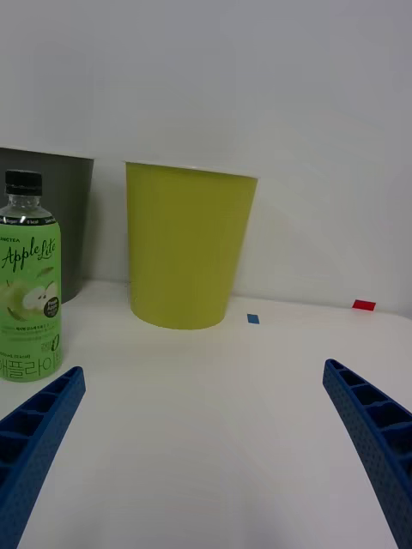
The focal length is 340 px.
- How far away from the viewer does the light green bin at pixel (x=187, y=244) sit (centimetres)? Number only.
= 45.2
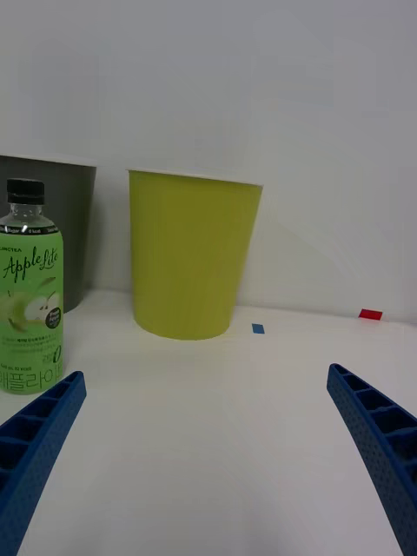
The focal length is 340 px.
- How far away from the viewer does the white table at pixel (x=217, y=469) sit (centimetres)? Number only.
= 27.9
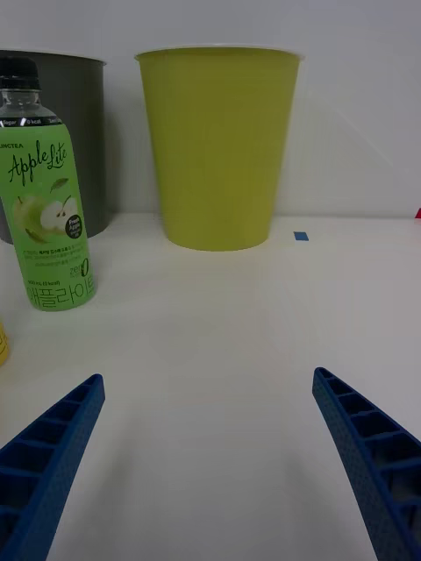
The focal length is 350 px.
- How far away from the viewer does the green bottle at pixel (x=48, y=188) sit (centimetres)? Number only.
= 27.5
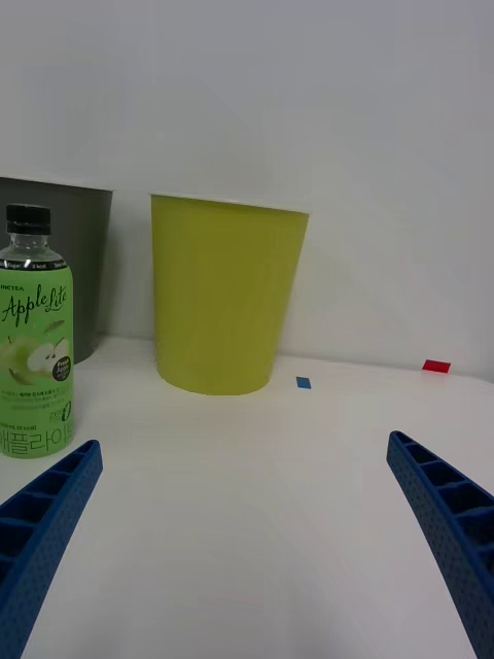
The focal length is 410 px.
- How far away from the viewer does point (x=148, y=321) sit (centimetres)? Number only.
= 65.0
